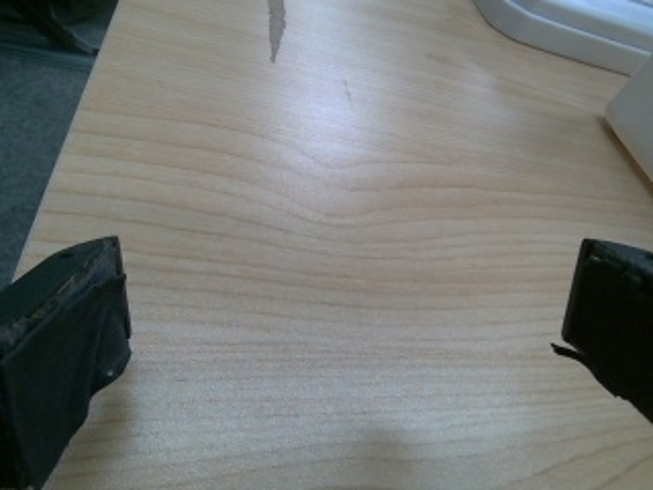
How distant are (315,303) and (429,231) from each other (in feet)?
0.19

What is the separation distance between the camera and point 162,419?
0.10 m

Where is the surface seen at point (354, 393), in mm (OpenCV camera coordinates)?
(7, 39, 116)

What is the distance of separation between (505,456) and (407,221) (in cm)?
8.0

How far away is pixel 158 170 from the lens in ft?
0.46

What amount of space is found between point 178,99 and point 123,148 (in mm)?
35

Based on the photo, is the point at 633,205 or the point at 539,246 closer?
the point at 539,246

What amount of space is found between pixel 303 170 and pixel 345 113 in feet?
0.15

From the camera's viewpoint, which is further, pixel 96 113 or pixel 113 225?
pixel 96 113

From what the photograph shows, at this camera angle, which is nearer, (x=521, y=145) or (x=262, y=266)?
(x=262, y=266)

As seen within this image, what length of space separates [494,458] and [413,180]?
10.2cm

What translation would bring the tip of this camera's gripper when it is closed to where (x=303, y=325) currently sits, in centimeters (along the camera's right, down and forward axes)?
(-0.9, 1.5, 0.9)

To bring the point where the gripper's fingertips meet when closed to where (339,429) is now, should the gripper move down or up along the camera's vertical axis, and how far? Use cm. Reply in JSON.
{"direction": "down", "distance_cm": 3.8}

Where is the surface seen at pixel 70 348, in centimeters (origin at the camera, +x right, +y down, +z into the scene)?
(-3.9, 1.6, 6.5)

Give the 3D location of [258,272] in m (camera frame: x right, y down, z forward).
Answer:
(-0.020, 0.008, 0.129)

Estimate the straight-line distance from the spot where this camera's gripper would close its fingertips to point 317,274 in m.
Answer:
0.02

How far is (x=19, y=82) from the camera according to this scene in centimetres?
96.2

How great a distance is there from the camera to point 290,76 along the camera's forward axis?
0.20 metres

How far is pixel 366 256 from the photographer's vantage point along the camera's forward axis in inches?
5.77

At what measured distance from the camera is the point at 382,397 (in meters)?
0.12

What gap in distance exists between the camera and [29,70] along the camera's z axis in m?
0.99

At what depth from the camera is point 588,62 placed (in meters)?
0.32

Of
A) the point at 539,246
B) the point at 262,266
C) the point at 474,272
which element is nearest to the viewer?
the point at 262,266

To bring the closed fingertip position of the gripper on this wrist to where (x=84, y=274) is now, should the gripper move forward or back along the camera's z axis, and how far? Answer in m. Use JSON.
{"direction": "back", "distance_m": 0.045}

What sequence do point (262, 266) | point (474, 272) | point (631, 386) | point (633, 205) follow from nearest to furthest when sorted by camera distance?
point (631, 386) < point (262, 266) < point (474, 272) < point (633, 205)

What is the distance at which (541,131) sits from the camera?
23.9 cm

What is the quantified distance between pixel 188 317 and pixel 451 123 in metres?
0.16
